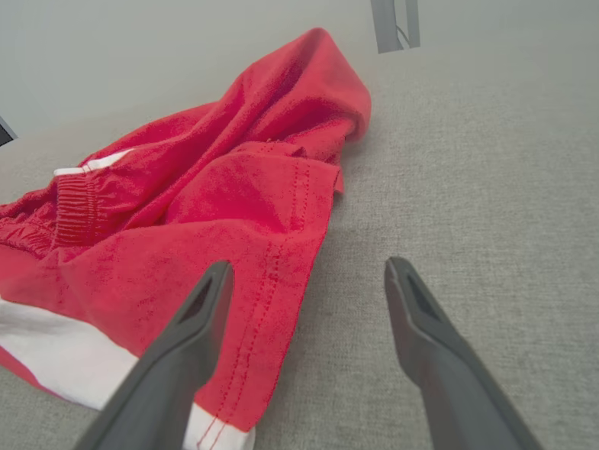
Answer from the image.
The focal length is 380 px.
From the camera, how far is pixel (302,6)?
60.4cm
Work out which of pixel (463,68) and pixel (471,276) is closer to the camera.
Pixel (471,276)
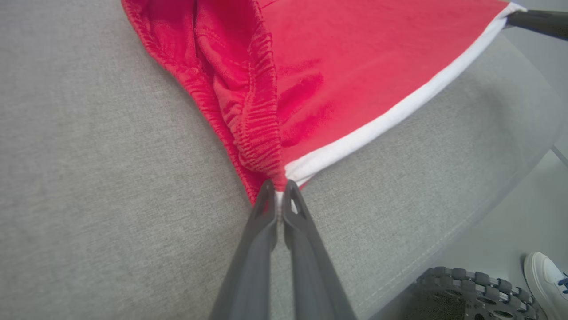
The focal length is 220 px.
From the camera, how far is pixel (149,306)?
10.1cm
